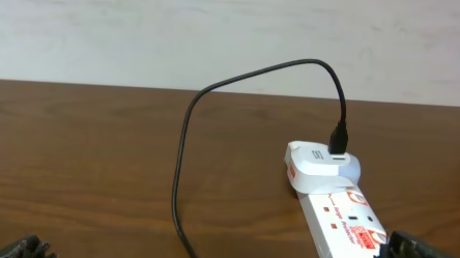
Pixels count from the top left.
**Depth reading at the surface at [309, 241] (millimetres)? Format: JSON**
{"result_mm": 319}

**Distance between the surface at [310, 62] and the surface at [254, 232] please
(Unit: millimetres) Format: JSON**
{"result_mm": 350}

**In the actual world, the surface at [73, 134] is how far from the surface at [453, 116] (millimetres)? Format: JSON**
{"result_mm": 615}

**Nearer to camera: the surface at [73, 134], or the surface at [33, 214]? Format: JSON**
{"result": "surface at [33, 214]"}

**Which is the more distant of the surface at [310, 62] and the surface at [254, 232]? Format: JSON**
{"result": "surface at [310, 62]"}

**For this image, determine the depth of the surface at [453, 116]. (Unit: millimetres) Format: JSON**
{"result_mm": 600}

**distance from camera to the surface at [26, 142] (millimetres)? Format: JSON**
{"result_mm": 416}

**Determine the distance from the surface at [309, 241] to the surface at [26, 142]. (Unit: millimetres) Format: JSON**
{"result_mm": 363}

